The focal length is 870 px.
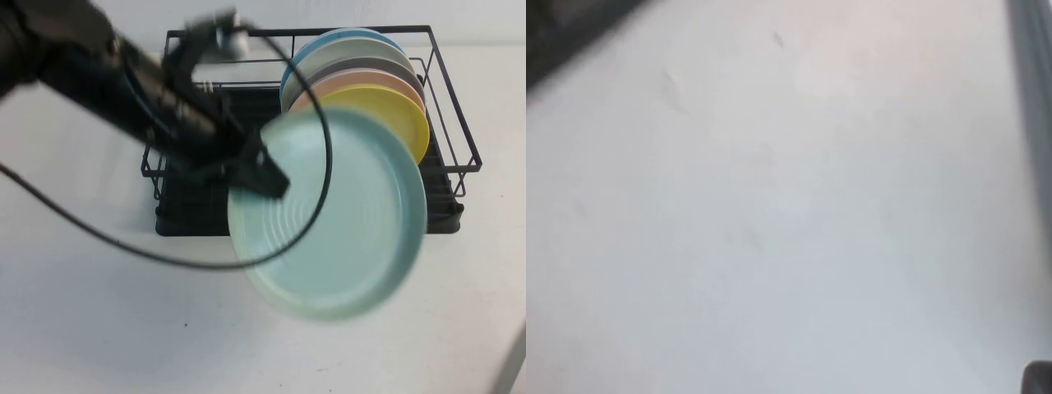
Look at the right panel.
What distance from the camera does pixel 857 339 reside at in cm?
31.6

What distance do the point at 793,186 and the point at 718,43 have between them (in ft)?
0.212

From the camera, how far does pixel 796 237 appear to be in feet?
1.064

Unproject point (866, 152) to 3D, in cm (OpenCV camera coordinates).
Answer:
(3.1, -1.8, 34.8)

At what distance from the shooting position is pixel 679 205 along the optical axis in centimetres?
31.5

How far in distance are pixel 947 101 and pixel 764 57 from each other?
3.15 inches

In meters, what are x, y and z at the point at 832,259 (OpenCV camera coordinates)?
(0.016, 0.023, 0.325)

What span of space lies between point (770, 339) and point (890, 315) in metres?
0.049

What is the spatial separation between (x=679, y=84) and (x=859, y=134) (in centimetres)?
7.3

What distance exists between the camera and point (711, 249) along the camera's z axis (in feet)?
1.025

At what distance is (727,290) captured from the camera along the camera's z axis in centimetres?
30.9

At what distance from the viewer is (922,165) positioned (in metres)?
0.354

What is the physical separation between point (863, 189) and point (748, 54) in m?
0.070

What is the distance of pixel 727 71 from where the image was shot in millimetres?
341

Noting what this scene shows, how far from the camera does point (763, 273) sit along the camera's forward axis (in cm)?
31.5

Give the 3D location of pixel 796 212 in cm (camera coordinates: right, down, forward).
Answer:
(0.3, 0.6, 32.8)

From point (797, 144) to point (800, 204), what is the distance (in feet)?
0.083

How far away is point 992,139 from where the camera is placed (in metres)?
0.370
